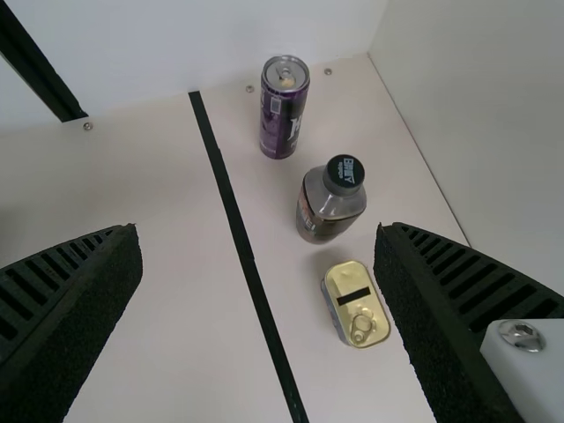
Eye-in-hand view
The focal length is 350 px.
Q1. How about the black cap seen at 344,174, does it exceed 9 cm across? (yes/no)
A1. no

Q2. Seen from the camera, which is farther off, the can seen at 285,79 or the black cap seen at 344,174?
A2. the can

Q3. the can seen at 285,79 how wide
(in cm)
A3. 5.0 cm

